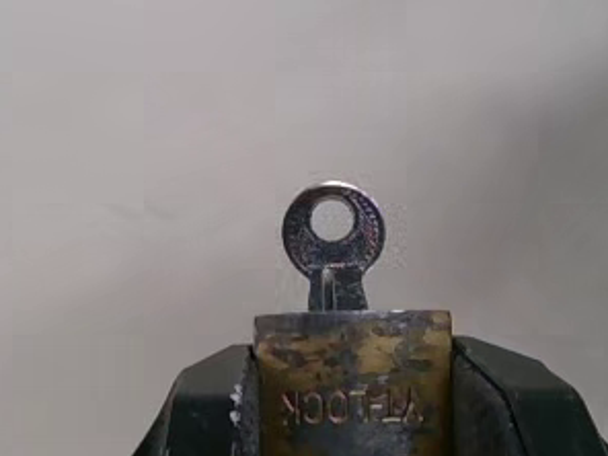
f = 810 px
Input: Is the distance from the camera to the surface at 582,52 smaller than the distance from the camera to the key at pixel 333,241?
a. No b. Yes
Output: a. No
Input: Which one is closer up, the surface at 561,418 or the surface at 278,325?
a. the surface at 278,325 b. the surface at 561,418
Output: b. the surface at 561,418
Input: How far does the camera sit from the brass padlock at pixel 354,407?
a. 0.093 meters b. 0.054 meters
Output: a. 0.093 meters
Input: checking depth order, the surface at 494,77 or the surface at 309,266 nearer the camera?
a. the surface at 309,266 b. the surface at 494,77
Output: a. the surface at 309,266
